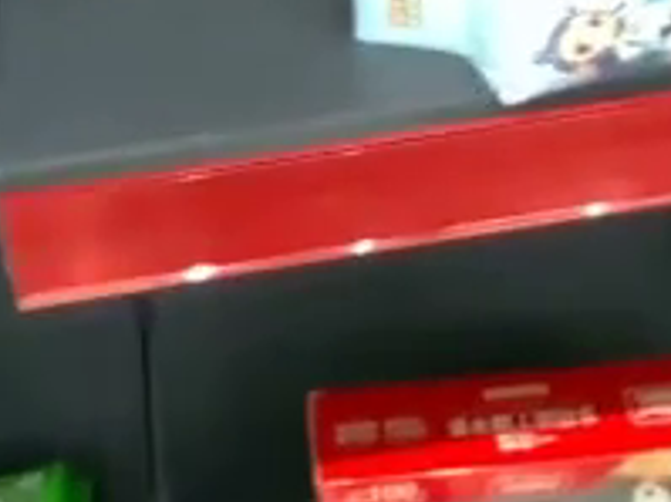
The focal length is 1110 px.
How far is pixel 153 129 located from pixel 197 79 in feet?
0.102

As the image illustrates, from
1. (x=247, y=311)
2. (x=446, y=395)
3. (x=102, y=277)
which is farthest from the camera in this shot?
(x=247, y=311)

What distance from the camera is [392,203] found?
375 millimetres

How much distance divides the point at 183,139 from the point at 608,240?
21.45 inches

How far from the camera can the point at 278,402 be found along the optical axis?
0.761m

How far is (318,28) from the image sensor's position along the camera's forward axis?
407mm

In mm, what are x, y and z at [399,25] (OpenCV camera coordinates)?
(23, -82, 394)

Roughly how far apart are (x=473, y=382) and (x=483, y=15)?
0.311 metres

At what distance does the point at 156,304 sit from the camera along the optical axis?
0.806 m

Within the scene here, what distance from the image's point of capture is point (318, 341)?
791 millimetres

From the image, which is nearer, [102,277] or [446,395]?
[102,277]

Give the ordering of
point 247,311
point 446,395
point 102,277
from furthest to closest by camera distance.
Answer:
1. point 247,311
2. point 446,395
3. point 102,277

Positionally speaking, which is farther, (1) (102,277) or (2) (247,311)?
(2) (247,311)

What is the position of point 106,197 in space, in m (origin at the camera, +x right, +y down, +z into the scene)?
(-0.075, -0.018, 0.360)

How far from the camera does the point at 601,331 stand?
803mm

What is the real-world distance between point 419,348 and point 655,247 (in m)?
0.203

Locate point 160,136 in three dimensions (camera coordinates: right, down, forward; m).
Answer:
(-0.058, -0.039, 0.365)

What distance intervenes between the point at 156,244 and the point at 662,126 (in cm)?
17.7

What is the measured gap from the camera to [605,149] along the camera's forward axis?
38.0 cm

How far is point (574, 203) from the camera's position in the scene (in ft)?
1.267

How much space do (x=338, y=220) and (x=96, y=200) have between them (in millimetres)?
81

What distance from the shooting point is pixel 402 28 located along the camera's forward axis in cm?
39.3
